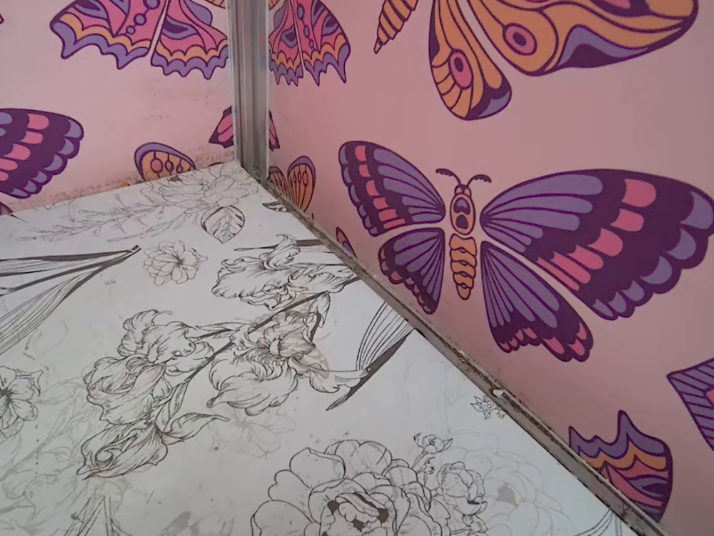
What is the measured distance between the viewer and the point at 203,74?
57.2 cm

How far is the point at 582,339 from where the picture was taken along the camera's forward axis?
0.345 meters

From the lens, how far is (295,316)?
15.34 inches

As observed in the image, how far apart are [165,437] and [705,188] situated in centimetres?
32.8

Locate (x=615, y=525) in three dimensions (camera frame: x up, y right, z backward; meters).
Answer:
(-0.139, 0.147, -0.284)

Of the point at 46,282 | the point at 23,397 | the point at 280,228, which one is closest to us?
the point at 23,397

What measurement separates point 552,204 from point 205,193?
35.8 centimetres

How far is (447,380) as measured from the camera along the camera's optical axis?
35.4 cm

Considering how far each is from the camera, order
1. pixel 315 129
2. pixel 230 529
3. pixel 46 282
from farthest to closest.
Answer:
pixel 315 129
pixel 46 282
pixel 230 529

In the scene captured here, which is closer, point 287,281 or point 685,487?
point 685,487

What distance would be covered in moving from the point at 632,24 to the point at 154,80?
0.462 meters

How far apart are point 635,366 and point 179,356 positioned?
1.008 feet

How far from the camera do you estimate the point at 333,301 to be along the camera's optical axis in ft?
1.340

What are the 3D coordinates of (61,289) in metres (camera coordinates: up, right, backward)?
(-0.017, -0.253, -0.384)

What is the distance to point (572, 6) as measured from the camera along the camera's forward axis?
29.8cm

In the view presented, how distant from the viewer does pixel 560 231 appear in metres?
0.338

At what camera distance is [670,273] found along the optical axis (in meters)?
0.292

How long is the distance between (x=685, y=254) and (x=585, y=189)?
6.3cm

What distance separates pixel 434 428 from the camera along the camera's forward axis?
320 mm

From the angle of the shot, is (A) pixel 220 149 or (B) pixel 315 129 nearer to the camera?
(B) pixel 315 129

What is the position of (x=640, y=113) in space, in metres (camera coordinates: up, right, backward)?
(0.075, 0.149, -0.285)

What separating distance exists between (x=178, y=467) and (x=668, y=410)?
301 millimetres

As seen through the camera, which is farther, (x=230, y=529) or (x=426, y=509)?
(x=426, y=509)
